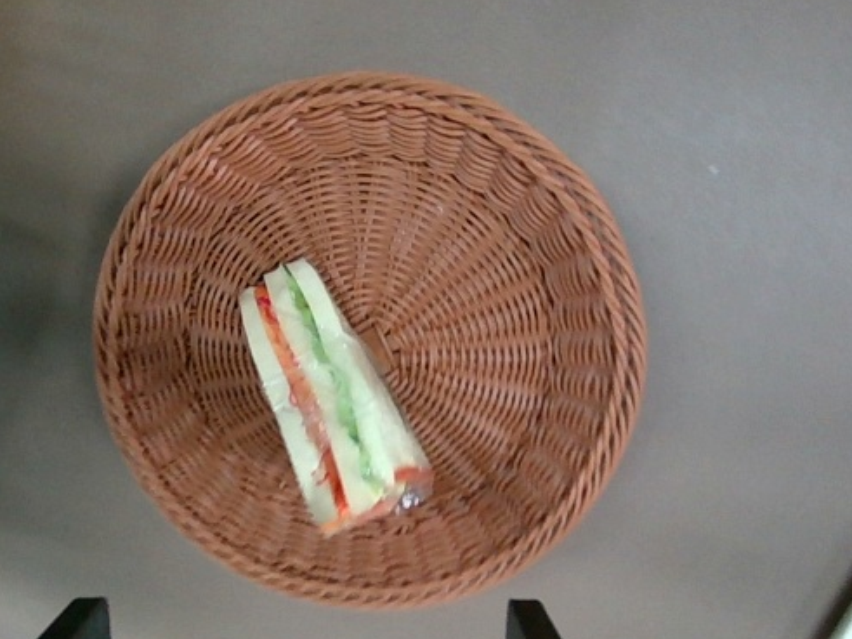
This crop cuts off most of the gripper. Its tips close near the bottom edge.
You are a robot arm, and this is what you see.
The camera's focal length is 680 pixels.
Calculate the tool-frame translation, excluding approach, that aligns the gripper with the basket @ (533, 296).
right by 11 centimetres, then up by 7 centimetres
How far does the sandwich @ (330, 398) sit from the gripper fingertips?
17 centimetres
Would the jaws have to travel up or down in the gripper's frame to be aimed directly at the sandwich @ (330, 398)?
up
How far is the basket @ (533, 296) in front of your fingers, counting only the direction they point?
23 centimetres
